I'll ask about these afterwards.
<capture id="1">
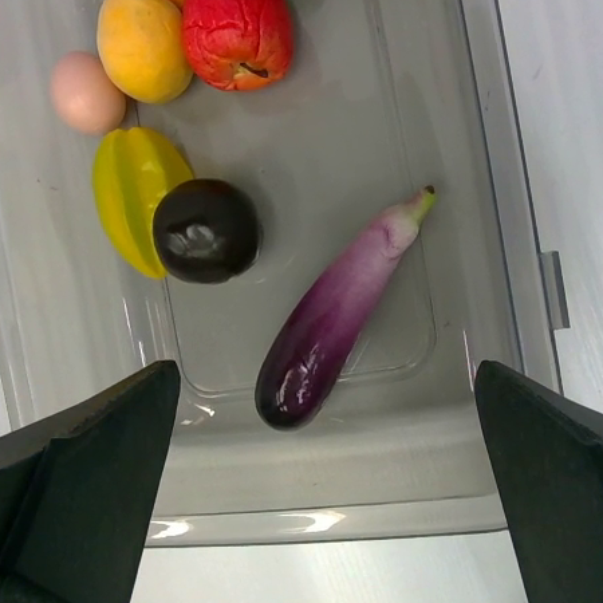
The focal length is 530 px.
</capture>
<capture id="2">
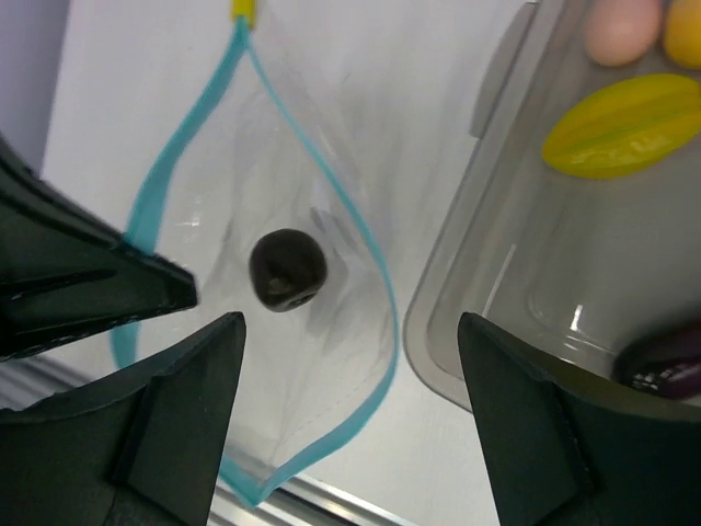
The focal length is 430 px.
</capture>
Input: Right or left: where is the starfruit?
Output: Right
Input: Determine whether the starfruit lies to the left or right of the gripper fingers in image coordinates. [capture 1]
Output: Left
